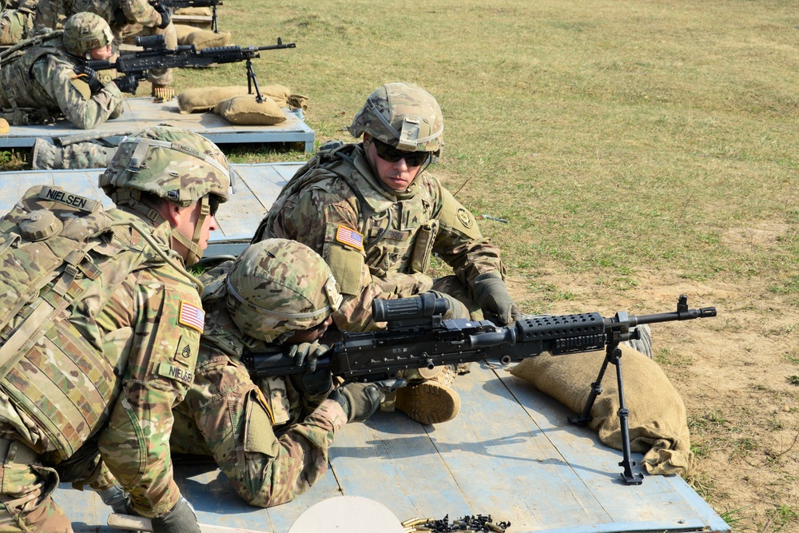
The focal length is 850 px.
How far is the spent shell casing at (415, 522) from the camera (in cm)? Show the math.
Endpoints: (401, 525), (434, 519)
True size ≈ 14.4 cm
Size in the image = √((434 - 401)² + (525 - 519)²) = 34 px
Depth = focal length · true size / size in the image = 850 · 14.4 / 34 = 360.0 cm
